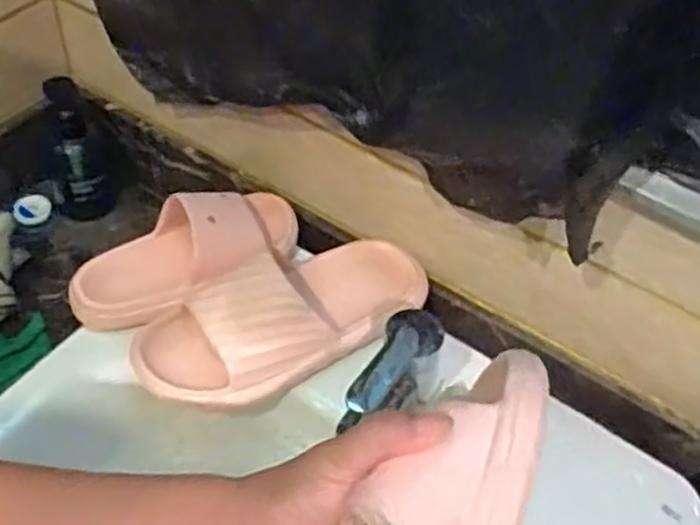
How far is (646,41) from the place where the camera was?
48.9 cm

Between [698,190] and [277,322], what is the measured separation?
13.15 inches

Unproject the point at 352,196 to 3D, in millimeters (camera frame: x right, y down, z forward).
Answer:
(3, -65, 799)

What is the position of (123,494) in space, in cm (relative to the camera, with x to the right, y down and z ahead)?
(-10.9, 11.2, 38.9)

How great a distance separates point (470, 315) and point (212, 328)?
256 mm

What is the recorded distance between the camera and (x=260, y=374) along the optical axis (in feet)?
2.203

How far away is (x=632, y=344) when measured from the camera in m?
0.712

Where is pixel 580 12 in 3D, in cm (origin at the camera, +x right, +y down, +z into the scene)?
(14.5, -15.7, 50.1)

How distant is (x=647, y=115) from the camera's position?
51.3cm

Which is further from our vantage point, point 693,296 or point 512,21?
point 693,296

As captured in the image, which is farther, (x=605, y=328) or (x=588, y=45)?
(x=605, y=328)

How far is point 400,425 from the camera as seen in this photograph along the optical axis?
377 mm

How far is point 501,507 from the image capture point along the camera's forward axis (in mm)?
367

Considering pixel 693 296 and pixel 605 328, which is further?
pixel 605 328

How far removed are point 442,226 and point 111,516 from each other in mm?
446

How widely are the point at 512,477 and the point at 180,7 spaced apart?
1.644 ft

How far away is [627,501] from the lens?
0.657 meters

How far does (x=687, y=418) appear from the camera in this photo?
71.0 centimetres

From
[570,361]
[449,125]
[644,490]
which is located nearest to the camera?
[449,125]

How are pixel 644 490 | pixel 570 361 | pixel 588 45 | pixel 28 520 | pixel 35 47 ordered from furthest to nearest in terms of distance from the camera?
pixel 35 47
pixel 570 361
pixel 644 490
pixel 588 45
pixel 28 520

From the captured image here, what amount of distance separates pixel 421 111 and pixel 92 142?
449mm

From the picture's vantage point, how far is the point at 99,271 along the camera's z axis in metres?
0.720

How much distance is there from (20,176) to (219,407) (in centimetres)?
40.5
